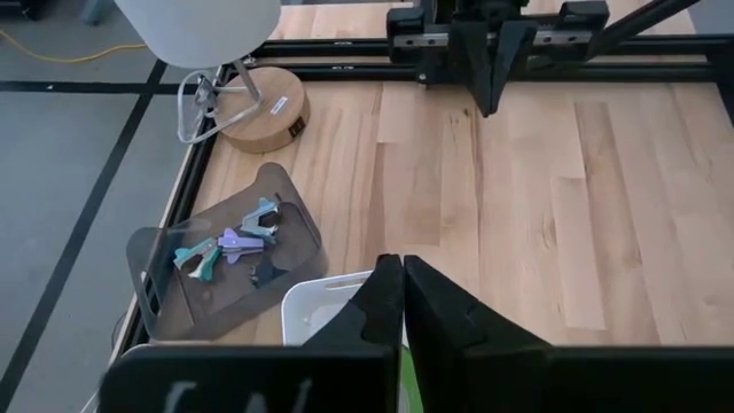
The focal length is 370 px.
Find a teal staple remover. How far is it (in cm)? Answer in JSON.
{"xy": [195, 259], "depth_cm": 46.0}
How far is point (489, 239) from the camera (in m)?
0.455
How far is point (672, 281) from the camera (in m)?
0.411
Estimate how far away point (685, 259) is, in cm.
42.0
